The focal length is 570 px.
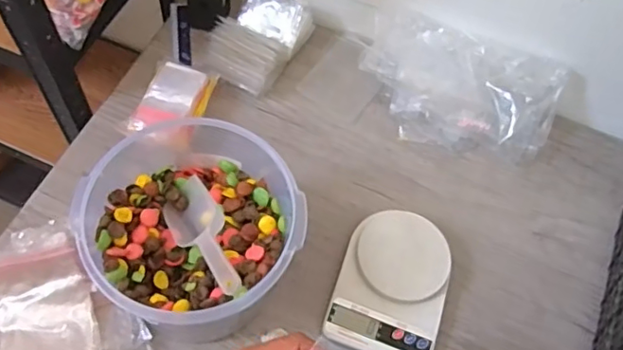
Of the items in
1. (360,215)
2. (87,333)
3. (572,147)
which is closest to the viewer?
(87,333)

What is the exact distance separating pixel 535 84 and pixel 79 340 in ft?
2.153

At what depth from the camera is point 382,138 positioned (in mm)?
805

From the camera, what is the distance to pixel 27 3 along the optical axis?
636 millimetres

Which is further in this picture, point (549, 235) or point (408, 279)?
point (549, 235)

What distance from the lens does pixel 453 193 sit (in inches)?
30.53

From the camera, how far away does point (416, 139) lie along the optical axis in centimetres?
81.4

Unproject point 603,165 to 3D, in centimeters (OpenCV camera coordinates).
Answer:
(42.5, -1.4, 84.7)

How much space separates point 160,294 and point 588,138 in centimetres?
66.7

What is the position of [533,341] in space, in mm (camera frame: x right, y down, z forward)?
(268, 201, 704)

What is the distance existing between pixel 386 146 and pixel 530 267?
0.242 meters

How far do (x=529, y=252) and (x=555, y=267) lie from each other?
3.5 centimetres

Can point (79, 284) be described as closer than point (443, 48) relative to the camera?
Yes

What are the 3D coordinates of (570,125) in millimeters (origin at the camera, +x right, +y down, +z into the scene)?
(386, -74, 865)

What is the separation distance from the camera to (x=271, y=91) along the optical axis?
827 mm

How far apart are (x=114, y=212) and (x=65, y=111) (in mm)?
300

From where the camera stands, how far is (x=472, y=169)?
795mm

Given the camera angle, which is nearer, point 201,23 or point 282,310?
point 282,310

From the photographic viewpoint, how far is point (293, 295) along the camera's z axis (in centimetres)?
70.4

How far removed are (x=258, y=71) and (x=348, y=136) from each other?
0.157 metres

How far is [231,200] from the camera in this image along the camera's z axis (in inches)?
24.27

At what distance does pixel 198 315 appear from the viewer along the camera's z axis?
1.702ft

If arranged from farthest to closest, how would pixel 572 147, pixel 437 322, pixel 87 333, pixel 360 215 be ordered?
pixel 572 147, pixel 360 215, pixel 437 322, pixel 87 333
